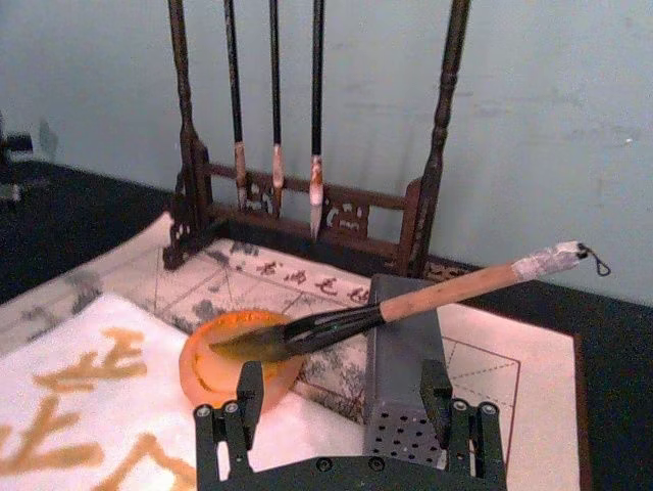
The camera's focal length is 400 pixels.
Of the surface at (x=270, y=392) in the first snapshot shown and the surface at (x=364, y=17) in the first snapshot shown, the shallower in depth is the surface at (x=270, y=392) in the first snapshot shown.
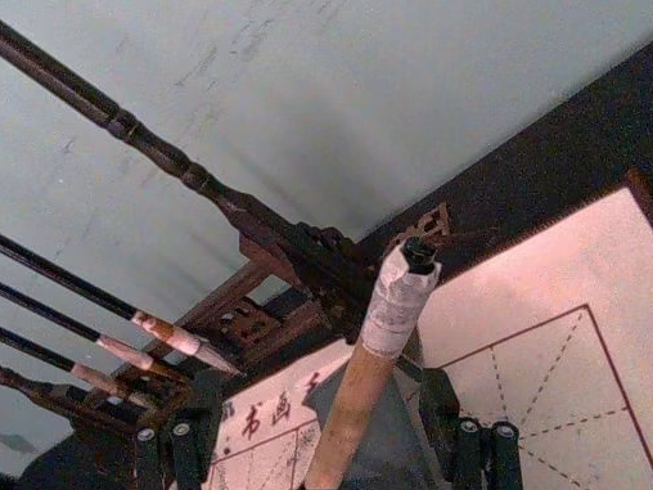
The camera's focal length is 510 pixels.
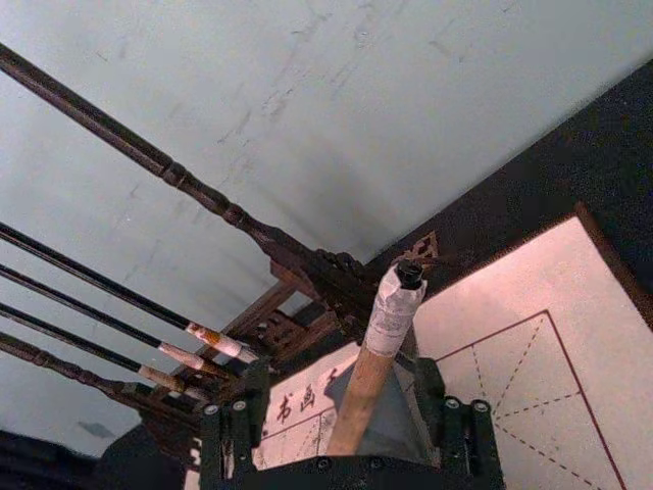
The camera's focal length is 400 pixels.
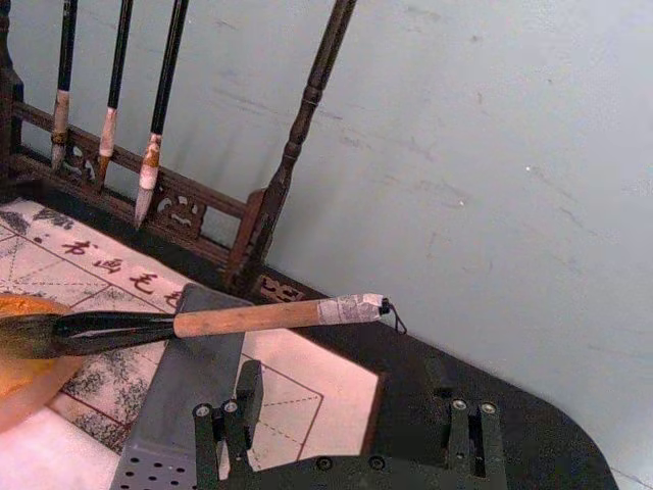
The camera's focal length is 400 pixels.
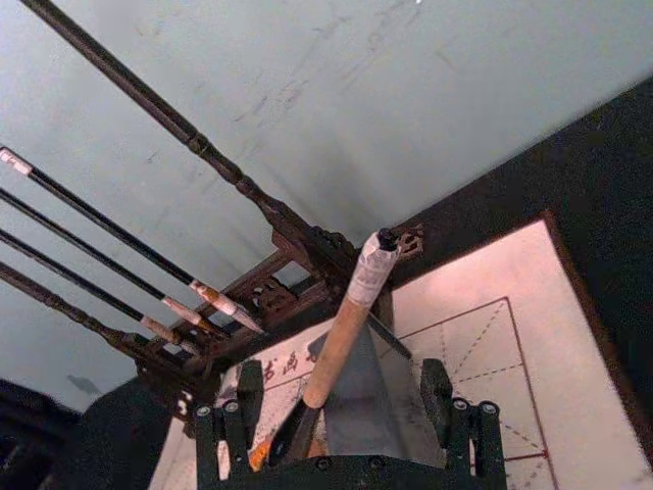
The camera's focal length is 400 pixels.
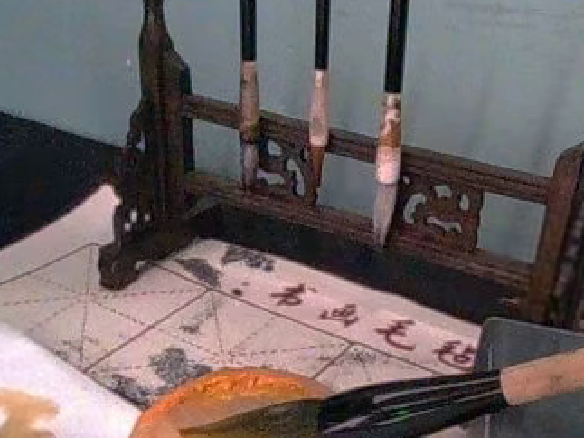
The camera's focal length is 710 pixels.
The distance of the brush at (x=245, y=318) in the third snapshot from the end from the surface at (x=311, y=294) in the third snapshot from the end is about 23 centimetres.
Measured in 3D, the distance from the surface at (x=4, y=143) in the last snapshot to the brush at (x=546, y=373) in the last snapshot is 57 centimetres.
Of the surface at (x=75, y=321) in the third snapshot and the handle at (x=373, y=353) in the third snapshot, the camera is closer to the handle at (x=373, y=353) in the third snapshot.
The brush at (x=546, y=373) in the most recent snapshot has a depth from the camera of 22 centimetres.
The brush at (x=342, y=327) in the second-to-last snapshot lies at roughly 19 centimetres from the camera.
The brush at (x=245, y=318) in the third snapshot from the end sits 21 centimetres from the camera.
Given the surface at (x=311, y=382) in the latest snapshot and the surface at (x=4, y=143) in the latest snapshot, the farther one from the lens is the surface at (x=4, y=143) in the latest snapshot.
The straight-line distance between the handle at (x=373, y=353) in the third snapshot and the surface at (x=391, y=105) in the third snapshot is 22 centimetres.
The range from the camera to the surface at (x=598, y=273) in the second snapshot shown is 24 centimetres.
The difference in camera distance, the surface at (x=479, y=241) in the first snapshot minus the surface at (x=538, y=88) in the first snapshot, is 9 centimetres.
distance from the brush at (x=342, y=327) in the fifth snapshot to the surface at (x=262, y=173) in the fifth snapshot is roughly 26 centimetres
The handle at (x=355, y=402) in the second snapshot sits 16 centimetres from the camera.
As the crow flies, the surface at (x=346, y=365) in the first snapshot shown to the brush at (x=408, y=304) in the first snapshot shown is 10 centimetres.
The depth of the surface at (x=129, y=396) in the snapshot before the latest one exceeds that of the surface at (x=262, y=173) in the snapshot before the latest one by 31 centimetres.
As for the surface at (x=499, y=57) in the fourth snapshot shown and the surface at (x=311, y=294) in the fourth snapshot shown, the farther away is the surface at (x=311, y=294) in the fourth snapshot shown.
